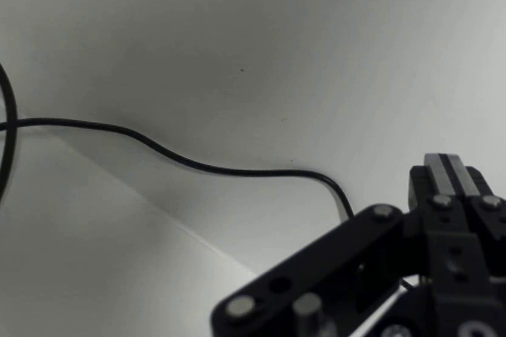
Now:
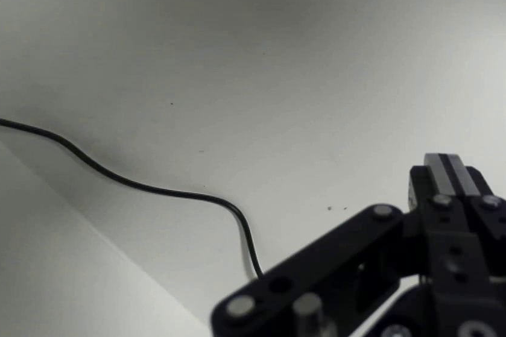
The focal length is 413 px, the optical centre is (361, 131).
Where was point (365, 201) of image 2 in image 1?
[477, 149]
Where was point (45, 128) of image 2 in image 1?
[112, 122]
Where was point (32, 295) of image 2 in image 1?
[134, 302]
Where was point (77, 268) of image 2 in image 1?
[173, 269]
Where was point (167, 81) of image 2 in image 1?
[233, 44]
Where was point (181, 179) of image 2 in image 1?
[264, 157]
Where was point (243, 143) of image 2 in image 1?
[327, 102]
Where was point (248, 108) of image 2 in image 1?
[328, 60]
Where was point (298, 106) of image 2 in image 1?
[386, 46]
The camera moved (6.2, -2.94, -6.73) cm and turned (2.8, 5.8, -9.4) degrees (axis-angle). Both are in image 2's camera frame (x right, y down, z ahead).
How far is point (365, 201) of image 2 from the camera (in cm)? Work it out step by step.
In image 1: (477, 149)
Lens distortion: small
With the camera's turn undone = (477, 149) rotated by (-2.8, -5.8, 9.4) degrees = (428, 184)
Parallax in x = 428 - 365 = 63 px
Pixels from centre = 428 - 361 = 67 px
Depth = (focal length * move right - pixels from centre * move ahead) / parallax = (413 * 6.2 - 67 * (-6.73)) / 63 = (2560.6 - (-450.91)) / 63 = 3011.51 / 63 = 47.8 cm
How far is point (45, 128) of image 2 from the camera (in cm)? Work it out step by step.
In image 1: (112, 122)
Lens distortion: small
With the camera's turn undone = (112, 122) rotated by (-2.8, -5.8, 9.4) degrees = (56, 95)
Parallax in y = 95 - 128 = -33 px
Pixels from centre = 95 - 131 = -36 px
Depth = (focal length * move down - pixels from centre * move ahead) / parallax = (413 * (-2.94) - (-36) * (-6.73)) / (-33) = (-1214.22 - 242.28) / (-33) = -1456.5 / (-33) = 44.1 cm
